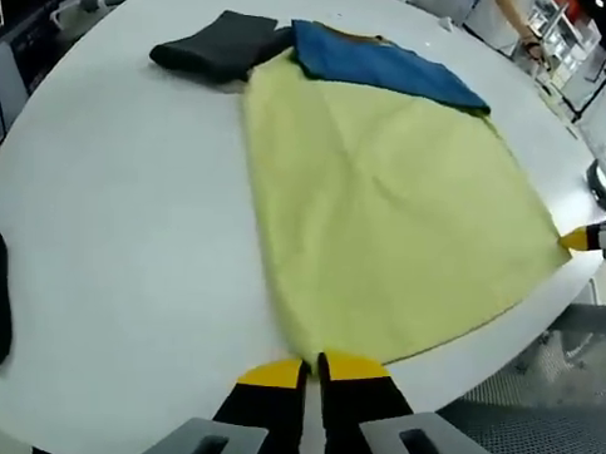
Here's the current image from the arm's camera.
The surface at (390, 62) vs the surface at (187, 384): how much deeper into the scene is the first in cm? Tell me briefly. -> Roughly 19.0 cm.
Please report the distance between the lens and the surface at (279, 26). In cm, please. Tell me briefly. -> Estimated at 31.1 cm.
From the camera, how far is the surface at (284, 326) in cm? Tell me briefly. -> Looks like 13.3 cm.
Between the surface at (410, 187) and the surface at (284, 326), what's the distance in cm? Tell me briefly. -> I'd say 14.3 cm.
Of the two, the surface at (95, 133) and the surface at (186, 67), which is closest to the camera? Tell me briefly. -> Pretty sure it's the surface at (95, 133).
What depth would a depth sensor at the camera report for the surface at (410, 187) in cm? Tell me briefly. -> About 19.8 cm from the camera.
